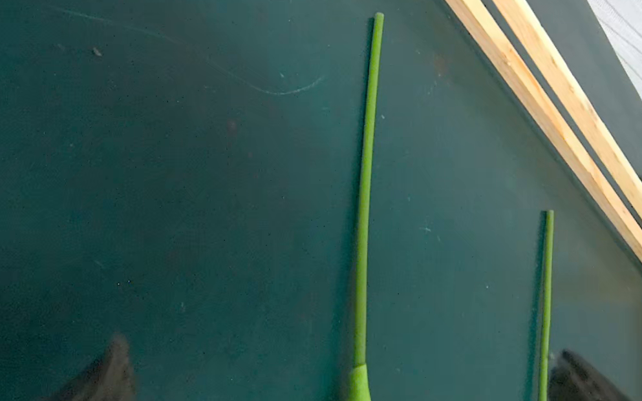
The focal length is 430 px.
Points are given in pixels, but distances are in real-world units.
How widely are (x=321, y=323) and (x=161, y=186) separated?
0.264ft

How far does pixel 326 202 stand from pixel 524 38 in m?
0.175

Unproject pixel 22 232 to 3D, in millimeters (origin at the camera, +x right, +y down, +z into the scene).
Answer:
(-80, 7, 124)

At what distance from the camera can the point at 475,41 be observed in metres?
0.286

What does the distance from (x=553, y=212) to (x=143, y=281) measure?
0.297m

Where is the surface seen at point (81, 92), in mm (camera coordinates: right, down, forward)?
(-73, -32, 134)

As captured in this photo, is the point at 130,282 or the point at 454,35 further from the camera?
the point at 454,35

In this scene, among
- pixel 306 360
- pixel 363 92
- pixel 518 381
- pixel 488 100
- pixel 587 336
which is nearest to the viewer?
pixel 306 360

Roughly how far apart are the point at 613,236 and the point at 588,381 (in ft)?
1.241

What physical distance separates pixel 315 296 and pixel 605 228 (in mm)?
330

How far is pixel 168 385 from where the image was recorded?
0.145 metres

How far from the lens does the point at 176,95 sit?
0.153m

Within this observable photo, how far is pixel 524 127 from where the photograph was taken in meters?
0.315

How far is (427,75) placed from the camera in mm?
246

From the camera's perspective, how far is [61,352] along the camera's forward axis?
0.128 meters

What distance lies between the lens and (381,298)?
0.669 ft

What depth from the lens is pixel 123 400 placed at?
98mm

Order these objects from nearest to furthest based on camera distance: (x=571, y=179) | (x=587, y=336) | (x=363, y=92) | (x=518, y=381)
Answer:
(x=363, y=92)
(x=518, y=381)
(x=587, y=336)
(x=571, y=179)

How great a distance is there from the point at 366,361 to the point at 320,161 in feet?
0.270

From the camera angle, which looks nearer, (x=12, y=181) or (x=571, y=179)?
(x=12, y=181)

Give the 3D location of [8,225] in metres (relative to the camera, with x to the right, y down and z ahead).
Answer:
(-0.083, 0.005, 0.122)

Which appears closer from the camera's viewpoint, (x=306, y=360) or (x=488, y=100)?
(x=306, y=360)

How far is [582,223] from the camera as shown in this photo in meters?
0.355
